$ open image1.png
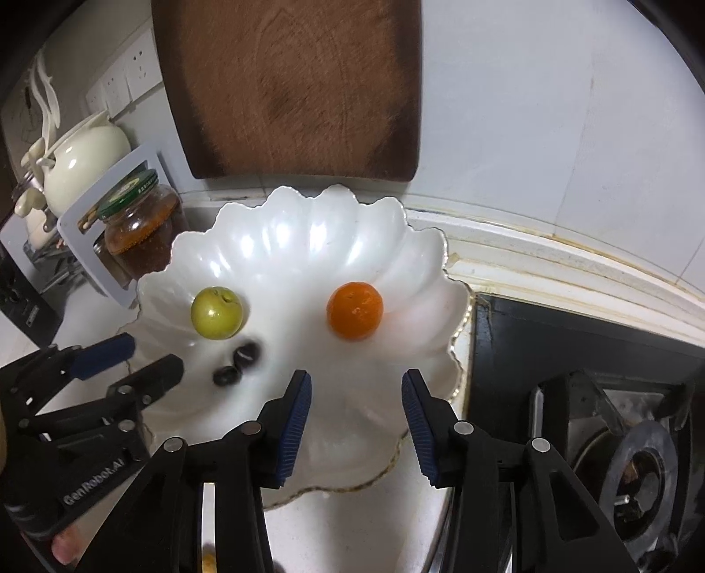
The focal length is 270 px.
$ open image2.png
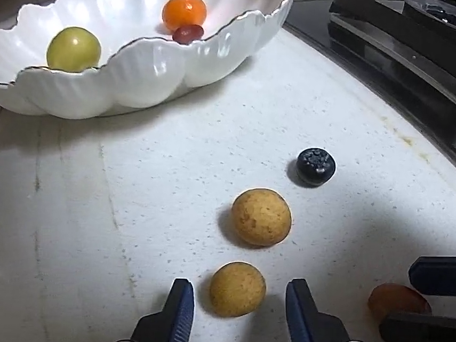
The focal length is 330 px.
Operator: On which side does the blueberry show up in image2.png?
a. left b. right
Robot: b.
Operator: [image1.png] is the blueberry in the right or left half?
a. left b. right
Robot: a.
